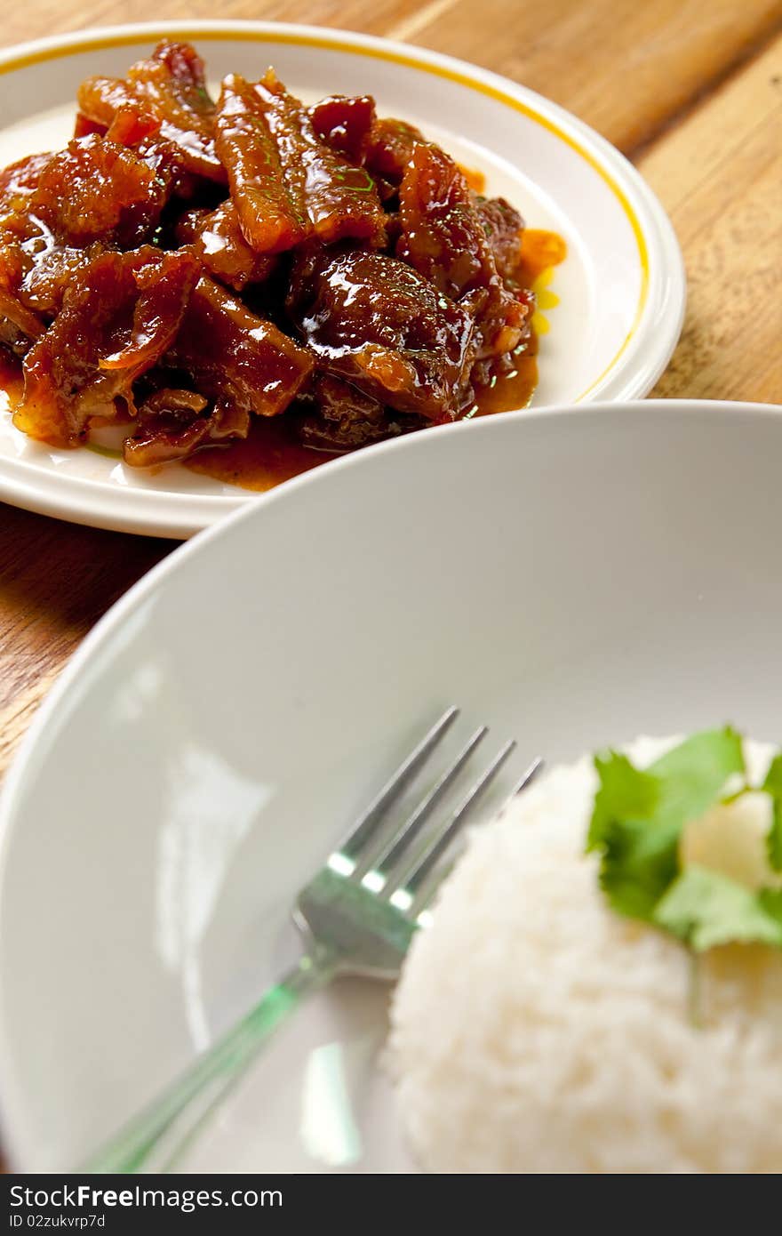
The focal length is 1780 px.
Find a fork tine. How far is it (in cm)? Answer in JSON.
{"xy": [442, 836], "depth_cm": 36.4}
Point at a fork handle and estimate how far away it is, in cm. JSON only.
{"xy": [209, 1078], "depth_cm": 32.1}
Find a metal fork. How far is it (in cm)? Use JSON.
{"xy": [334, 942], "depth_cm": 34.6}
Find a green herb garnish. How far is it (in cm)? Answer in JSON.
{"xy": [656, 840], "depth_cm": 31.6}
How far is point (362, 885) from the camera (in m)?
0.36
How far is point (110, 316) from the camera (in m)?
0.49
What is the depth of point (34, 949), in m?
0.32
